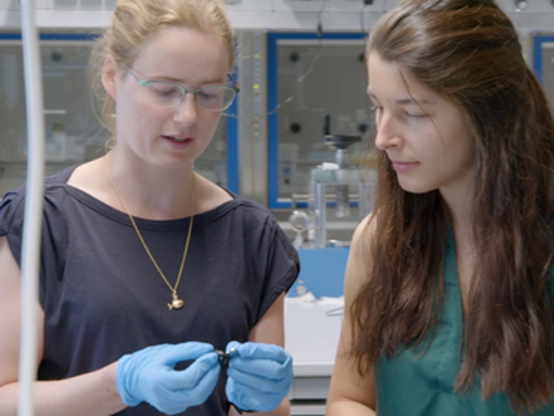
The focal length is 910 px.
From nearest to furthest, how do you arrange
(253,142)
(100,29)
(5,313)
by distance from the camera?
(5,313), (100,29), (253,142)

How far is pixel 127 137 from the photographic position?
123 centimetres

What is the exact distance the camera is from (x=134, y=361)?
1090mm

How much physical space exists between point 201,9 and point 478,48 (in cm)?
38

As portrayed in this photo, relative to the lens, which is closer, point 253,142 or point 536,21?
point 536,21

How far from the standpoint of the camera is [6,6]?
2.90m

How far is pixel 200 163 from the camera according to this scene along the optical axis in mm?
4294

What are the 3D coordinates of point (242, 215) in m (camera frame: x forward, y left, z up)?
(1.35, 0.05, -0.01)

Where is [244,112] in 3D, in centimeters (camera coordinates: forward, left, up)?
(418, 15, 44)

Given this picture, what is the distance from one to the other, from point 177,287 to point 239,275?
0.09m

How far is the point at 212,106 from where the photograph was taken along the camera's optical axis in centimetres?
124

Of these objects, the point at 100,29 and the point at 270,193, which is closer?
the point at 100,29

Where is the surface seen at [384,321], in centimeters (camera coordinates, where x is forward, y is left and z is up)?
(124, -15, -16)

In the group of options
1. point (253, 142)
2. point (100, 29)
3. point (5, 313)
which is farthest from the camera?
point (253, 142)

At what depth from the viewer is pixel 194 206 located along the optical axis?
1.33 meters

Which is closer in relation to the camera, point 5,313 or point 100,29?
point 5,313

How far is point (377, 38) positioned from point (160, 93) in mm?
298

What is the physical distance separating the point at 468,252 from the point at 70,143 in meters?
3.24

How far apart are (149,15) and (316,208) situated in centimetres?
177

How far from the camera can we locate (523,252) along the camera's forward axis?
117cm

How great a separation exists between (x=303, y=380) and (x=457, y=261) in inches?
41.3

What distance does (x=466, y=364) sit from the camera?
116 cm

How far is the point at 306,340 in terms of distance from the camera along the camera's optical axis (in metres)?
2.43
